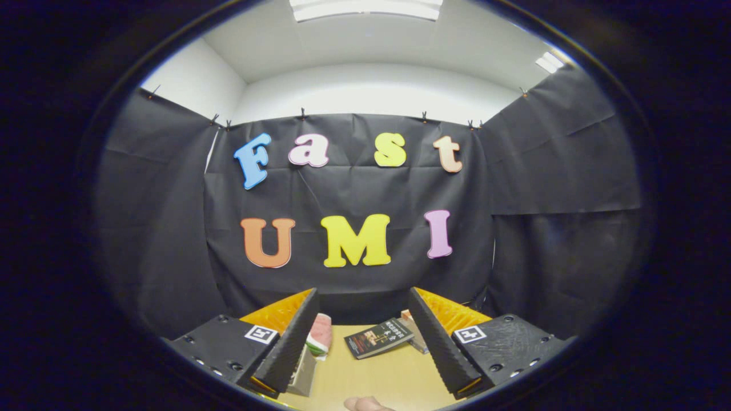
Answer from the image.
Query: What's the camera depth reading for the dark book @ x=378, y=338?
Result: 571 mm.
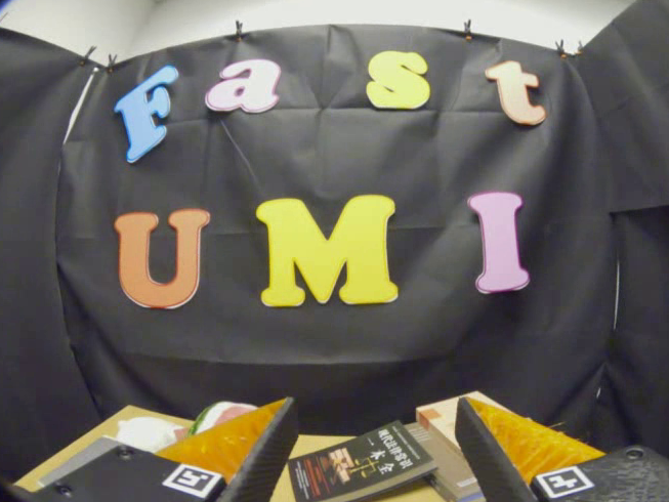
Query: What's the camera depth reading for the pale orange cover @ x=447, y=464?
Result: 432 mm.
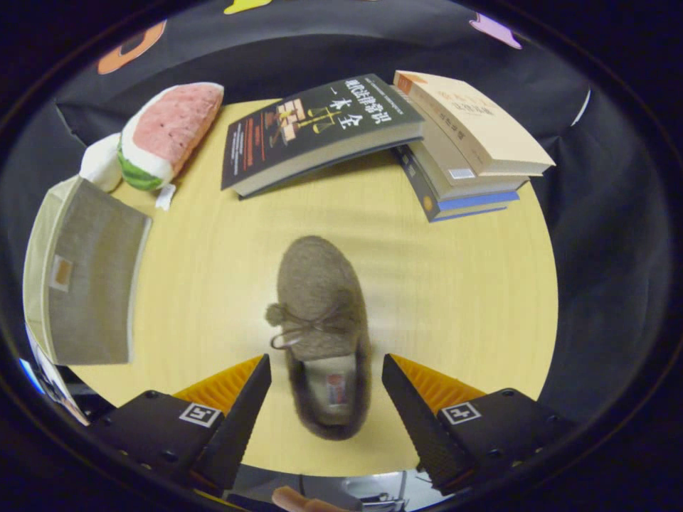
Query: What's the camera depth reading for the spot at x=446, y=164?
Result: 222 mm.
